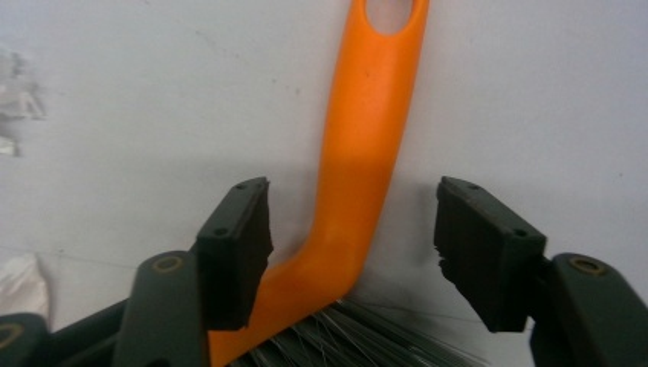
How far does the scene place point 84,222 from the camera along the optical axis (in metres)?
0.120

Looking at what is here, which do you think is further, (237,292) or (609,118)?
(609,118)

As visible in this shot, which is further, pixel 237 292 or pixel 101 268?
pixel 101 268

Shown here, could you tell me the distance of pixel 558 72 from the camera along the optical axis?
107mm

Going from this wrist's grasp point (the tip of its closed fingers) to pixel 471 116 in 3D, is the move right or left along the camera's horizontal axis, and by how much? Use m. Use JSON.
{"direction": "right", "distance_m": 0.040}

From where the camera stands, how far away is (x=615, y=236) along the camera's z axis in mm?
109

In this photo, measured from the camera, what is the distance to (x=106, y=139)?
4.64 inches

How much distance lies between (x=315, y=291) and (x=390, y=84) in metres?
0.065

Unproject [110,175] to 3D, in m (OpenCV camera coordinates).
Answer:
(-0.076, -0.003, 0.119)

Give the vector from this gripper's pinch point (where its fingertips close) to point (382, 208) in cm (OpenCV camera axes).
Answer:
(1.1, 0.2, 0.1)

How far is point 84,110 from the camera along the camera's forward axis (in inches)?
4.64

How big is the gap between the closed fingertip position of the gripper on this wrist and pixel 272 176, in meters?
0.028

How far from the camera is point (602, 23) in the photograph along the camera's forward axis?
10.6 centimetres

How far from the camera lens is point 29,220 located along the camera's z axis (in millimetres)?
121

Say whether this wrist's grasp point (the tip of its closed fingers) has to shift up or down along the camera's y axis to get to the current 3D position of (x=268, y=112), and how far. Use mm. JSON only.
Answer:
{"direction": "up", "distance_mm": 31}

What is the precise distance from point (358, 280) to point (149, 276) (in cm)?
7.1

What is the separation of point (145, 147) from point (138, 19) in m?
0.045

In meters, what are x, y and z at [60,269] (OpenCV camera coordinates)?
(-0.097, 0.032, 0.122)

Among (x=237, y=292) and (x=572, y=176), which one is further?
(x=572, y=176)

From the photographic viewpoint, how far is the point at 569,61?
0.351 feet

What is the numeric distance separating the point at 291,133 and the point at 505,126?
0.234 feet

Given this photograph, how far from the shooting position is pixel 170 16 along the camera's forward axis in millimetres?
114

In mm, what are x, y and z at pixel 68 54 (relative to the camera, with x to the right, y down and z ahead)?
(-91, -46, 117)

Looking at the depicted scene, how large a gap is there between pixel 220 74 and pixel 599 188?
133 mm

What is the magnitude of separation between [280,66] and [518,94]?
80mm
